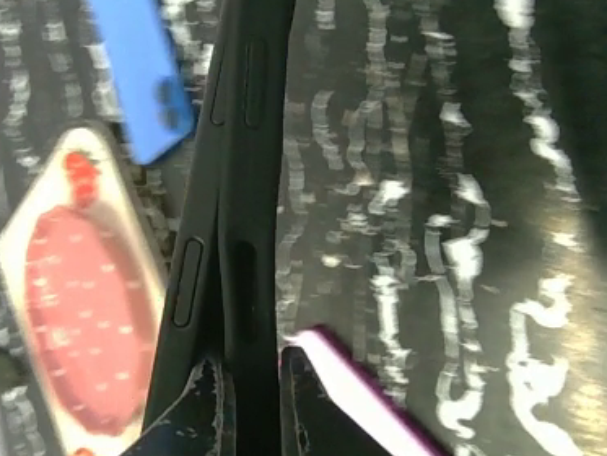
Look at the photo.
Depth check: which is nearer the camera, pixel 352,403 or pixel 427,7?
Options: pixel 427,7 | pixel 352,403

pixel 427,7

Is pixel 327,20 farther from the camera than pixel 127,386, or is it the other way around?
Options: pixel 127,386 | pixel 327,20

pixel 127,386

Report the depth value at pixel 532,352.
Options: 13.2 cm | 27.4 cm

27.4 cm

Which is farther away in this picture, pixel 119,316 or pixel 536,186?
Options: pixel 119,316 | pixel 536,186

pixel 119,316

